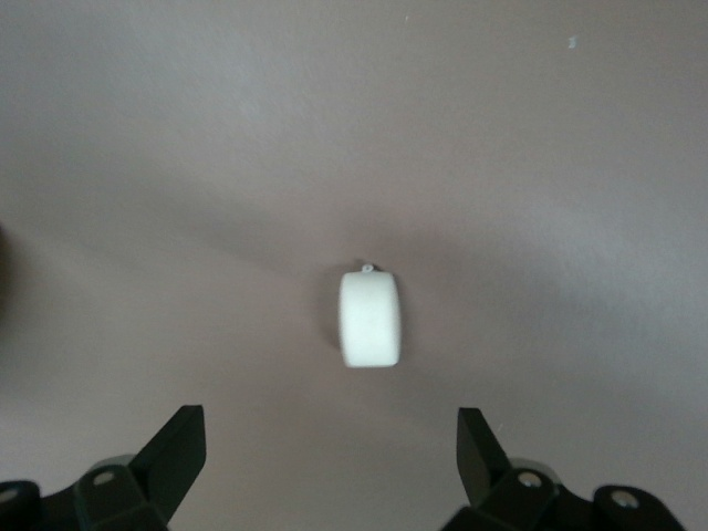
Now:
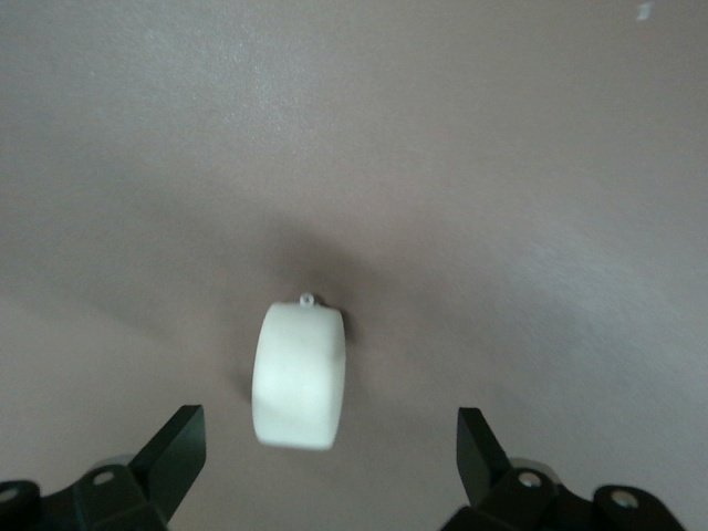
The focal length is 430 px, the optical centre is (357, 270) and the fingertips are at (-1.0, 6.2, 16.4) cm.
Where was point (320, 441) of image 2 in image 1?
[389, 363]
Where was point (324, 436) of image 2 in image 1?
[392, 359]
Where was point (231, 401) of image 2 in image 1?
[323, 346]
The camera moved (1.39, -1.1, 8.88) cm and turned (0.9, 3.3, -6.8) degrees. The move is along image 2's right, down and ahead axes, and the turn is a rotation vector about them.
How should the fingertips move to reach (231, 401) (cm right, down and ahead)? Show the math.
Same point in image 1: (323, 346)
Lens distortion: small
Without the rotation = (323, 346) rotated by (-0.9, -3.3, 6.8) degrees = (289, 347)
Parallax in x = 289 − 231 = 58 px
Pixels from centre = 289 − 357 = -68 px
Depth = (focal length × move right − pixels from centre × move ahead) ÷ parallax = (430 × 1.39 − (-68) × 8.88) ÷ 58 = (597.7 − (-603.84)) ÷ 58 = 1201.54 ÷ 58 = 20.7 cm
Right of the camera = (x − centre x) × depth ÷ focal length = (231 − 357) × 20.7 ÷ 430 = -6.1 cm
Down from the camera = (y − centre y) × depth ÷ focal length = (401 − 270) × 20.7 ÷ 430 = 6.3 cm
From the fingertips = (right, down, depth) − fingertips = (-6.1, 6.3, 20.7) − (-1.0, 6.2, 16.4) = (-5.1, 0.1, 4.3) cm
Between the fingers? no
